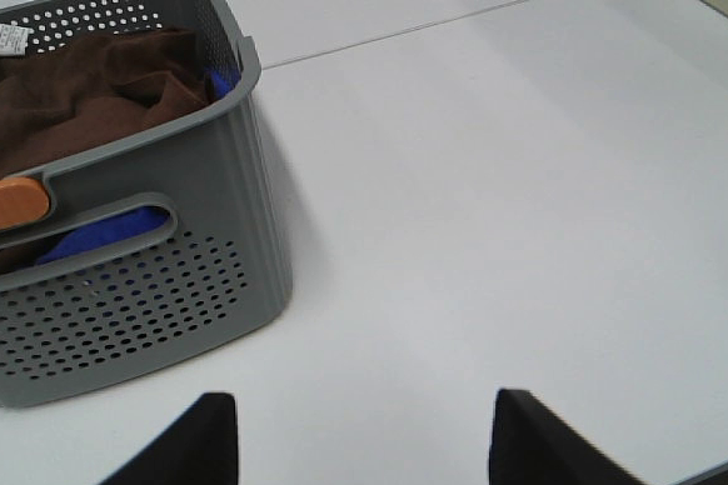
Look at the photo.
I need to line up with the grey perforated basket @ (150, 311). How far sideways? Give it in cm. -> Around 12.8 cm to the left.
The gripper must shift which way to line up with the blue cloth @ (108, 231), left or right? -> Easy: left.
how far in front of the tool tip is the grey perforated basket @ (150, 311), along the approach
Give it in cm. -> The grey perforated basket @ (150, 311): 25.4 cm.
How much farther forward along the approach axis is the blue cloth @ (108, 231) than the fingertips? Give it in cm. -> 22.7 cm in the pointing direction.
